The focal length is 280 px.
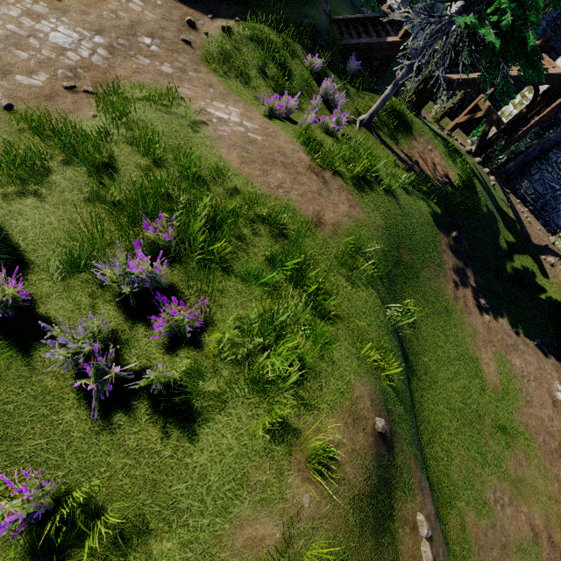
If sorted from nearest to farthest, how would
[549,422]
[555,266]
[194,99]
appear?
[194,99] < [549,422] < [555,266]

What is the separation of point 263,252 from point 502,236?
40.8ft

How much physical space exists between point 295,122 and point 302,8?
20.4ft

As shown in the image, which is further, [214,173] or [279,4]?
[279,4]

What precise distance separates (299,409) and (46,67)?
8.32 meters

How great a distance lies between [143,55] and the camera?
290 inches

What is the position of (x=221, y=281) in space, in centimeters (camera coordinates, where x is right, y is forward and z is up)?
(-82, 387, -2)

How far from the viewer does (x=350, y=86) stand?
11078 mm

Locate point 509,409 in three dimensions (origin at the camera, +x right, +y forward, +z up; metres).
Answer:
(6.02, 7.37, -3.40)

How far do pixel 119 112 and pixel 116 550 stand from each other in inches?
256

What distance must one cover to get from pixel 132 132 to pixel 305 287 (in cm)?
441

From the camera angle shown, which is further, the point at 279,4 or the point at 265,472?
the point at 279,4

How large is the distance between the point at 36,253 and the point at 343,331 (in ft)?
15.1

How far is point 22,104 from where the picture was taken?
5.27 m

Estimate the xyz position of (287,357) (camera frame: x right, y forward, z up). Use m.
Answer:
(0.09, 3.51, -0.96)

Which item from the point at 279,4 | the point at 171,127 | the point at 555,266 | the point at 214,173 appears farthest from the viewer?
the point at 555,266

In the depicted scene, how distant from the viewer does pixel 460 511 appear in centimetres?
529

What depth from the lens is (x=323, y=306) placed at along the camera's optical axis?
4480 millimetres

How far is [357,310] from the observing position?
5.19 meters

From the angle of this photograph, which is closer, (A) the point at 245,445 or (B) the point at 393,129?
(A) the point at 245,445

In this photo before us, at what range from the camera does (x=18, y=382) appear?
3092mm

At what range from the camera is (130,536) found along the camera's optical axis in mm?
2635

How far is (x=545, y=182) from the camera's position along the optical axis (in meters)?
15.3
